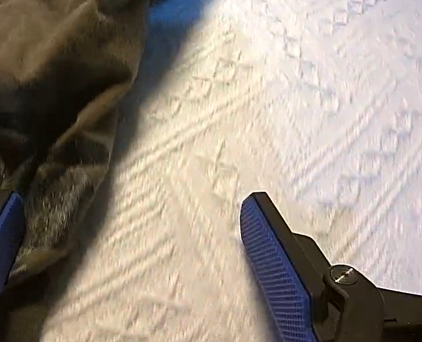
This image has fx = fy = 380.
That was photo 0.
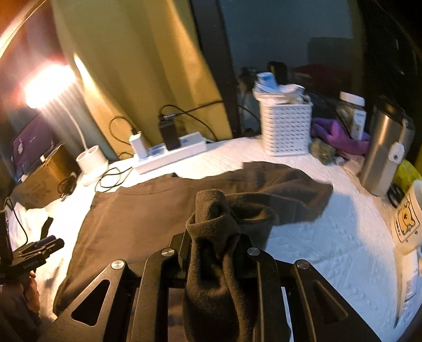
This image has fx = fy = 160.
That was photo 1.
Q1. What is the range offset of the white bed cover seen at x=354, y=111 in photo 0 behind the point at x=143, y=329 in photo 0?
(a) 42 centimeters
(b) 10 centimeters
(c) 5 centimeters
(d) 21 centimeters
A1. c

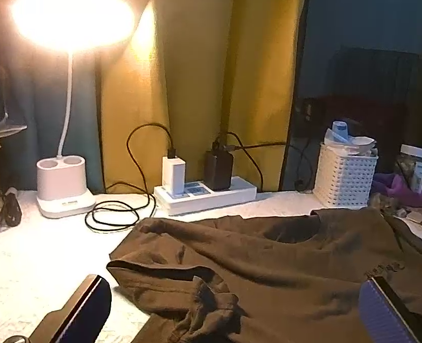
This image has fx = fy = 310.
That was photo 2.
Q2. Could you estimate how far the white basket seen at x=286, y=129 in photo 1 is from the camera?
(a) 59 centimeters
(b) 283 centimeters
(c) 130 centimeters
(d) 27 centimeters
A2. d

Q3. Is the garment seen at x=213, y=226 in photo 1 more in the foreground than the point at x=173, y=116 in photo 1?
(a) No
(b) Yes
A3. b

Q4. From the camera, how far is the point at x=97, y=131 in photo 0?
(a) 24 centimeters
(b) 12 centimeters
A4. b

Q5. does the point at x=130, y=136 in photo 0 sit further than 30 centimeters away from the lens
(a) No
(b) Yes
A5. a

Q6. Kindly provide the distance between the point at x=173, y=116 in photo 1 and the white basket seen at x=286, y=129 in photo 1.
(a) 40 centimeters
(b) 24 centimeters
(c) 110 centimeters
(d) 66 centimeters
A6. b

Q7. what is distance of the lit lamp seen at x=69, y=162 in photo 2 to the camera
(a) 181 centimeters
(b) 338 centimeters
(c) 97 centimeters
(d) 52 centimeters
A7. d

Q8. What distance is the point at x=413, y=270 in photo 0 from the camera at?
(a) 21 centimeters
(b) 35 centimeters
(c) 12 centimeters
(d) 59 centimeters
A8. c

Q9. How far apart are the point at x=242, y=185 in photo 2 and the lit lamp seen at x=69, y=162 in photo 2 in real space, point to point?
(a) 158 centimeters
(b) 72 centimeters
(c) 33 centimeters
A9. c

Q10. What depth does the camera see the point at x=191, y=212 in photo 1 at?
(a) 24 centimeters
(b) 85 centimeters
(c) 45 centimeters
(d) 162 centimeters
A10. a

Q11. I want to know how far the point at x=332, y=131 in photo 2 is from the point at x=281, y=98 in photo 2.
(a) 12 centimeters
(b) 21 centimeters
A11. a

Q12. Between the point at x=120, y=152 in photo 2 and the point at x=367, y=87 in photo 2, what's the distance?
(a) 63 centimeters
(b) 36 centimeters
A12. a

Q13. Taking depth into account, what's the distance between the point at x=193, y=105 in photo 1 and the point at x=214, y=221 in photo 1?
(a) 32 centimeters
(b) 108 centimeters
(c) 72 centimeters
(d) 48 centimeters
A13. a

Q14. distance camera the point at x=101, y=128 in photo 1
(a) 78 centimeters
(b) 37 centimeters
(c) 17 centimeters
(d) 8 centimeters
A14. b

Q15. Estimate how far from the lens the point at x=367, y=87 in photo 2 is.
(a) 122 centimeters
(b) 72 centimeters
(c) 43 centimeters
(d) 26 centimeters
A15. b

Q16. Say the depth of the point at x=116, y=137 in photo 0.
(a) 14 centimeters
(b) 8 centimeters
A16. a

